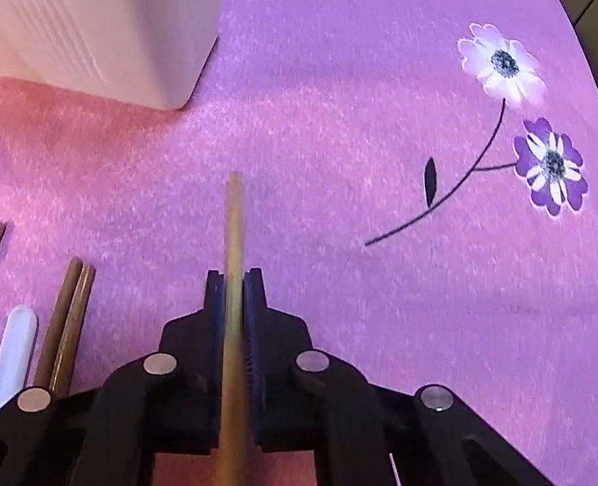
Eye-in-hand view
Query: From the camera, how far is pixel (519, 351)?
Result: Roughly 13.2cm.
Query: What's the z-distance of pixel (130, 397) from the camera?
Result: Roughly 6.9cm.
Query: Along the viewing direction, how far away is pixel (235, 193)?
Result: Roughly 13.2cm.
Query: What distance separates pixel (219, 207) from the camera?
Result: Roughly 13.0cm.
Query: Determine whether pixel (89, 119) is located at a distance greater than 8cm from the camera. Answer yes or no.
Result: Yes.
Query: distance from pixel (519, 351) to pixel (219, 207)?
Result: Roughly 12.3cm.
Query: Distance of pixel (326, 278) relative to pixel (130, 397)?
Result: Roughly 7.5cm.
Query: Work out how far pixel (331, 329) is from the camera's viewpoint.
Result: Roughly 12.5cm.
